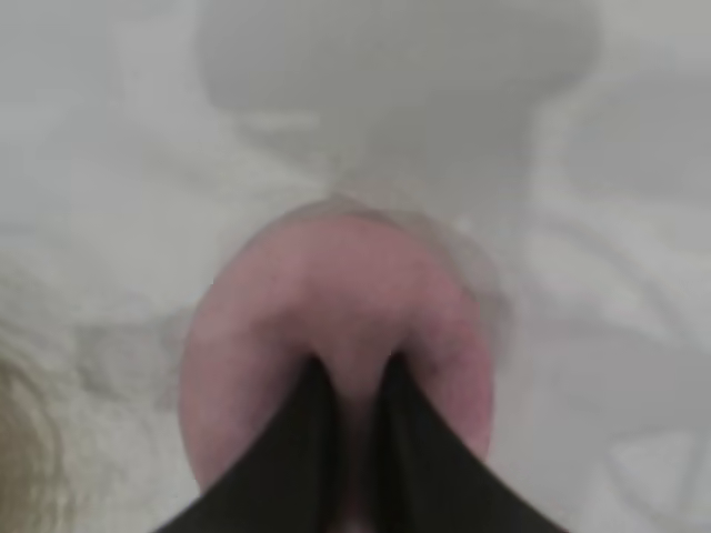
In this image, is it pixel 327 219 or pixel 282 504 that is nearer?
pixel 282 504

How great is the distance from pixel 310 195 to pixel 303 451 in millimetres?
62

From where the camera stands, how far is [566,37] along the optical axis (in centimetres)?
11.5

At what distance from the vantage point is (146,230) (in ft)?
0.438

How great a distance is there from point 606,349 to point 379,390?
0.190 feet

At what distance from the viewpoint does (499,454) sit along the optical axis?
14.4 cm

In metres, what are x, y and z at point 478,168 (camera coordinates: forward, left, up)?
(0.124, -0.026, 0.019)

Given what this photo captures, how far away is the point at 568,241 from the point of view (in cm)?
12.7

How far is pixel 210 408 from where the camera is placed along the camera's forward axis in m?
0.121

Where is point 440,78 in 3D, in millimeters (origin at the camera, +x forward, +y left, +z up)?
(119, -17, 37)

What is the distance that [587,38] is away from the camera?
115 mm

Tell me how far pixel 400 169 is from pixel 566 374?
0.206 feet

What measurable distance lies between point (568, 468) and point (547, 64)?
0.316 ft

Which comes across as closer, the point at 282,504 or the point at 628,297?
the point at 282,504

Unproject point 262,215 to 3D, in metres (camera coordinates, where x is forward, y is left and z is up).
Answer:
(0.131, 0.022, 0.009)

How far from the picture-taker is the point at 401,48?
0.388ft

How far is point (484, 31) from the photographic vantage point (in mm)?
116

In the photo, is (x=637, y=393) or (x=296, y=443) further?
(x=637, y=393)

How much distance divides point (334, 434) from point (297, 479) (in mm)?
28

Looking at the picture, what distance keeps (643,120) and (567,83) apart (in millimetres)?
17

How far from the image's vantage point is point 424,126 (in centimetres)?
12.3
